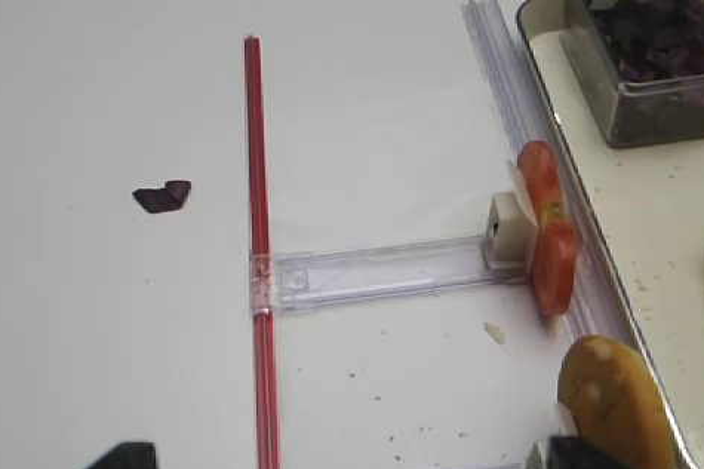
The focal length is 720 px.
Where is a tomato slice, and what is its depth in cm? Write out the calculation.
Pixel: (555, 260)
Edge pixels: (554, 221), (554, 315)
Span in pixels = 315 - 221 = 94 px
Real span ≈ 4.6 cm
Depth = focal length * real span / span in pixels = 720 * 4.6 / 94 = 35.2 cm
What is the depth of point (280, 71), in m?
0.514
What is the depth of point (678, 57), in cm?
46.5
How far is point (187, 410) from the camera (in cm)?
37.0
